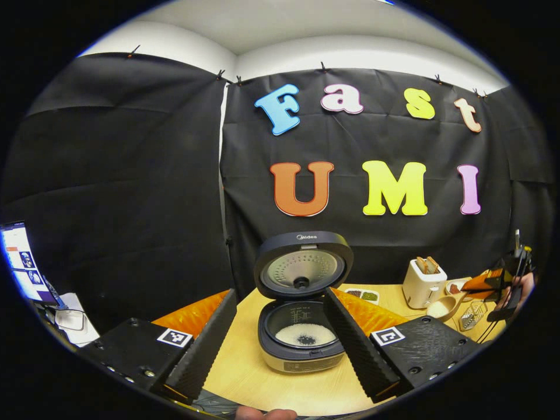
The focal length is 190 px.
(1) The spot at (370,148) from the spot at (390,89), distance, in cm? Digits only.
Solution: 51
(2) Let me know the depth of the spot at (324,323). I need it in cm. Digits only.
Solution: 41
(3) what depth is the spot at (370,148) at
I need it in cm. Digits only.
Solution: 82
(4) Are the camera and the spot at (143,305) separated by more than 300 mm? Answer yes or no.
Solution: Yes
